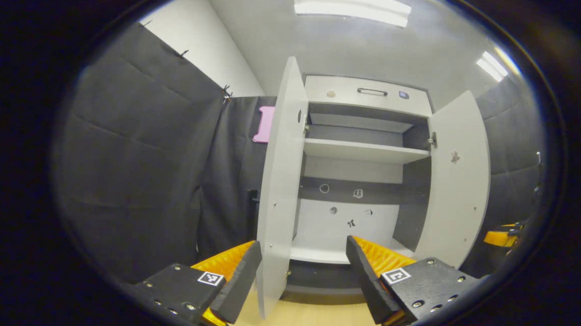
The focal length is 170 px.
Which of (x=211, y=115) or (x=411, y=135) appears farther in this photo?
(x=211, y=115)

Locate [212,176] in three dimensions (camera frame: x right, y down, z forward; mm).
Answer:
(-544, 109, 1033)

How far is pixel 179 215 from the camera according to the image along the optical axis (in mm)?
947

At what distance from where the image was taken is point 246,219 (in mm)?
953

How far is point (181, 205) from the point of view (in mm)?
963

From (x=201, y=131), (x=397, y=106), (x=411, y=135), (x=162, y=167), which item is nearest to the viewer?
(x=397, y=106)

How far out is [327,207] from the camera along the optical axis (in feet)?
2.61

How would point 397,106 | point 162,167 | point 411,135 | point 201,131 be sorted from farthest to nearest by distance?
point 201,131
point 162,167
point 411,135
point 397,106

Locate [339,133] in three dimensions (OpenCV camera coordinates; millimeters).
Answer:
(255, -179, 811)

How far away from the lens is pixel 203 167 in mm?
1065

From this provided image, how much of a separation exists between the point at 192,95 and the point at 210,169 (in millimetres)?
764

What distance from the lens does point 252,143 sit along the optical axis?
1.04 meters

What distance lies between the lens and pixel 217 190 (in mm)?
1008

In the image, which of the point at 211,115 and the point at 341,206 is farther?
the point at 211,115

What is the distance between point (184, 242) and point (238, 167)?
2.727 feet

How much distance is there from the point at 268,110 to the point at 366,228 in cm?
105.2

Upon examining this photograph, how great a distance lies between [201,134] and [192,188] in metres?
0.47

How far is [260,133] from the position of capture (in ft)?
3.47

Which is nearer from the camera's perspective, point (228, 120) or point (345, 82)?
point (345, 82)

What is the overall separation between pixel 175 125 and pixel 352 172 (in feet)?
4.24

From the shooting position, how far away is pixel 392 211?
0.73 metres

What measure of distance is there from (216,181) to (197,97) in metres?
0.86

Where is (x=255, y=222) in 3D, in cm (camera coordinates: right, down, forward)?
(-22.7, 42.1, 94.0)
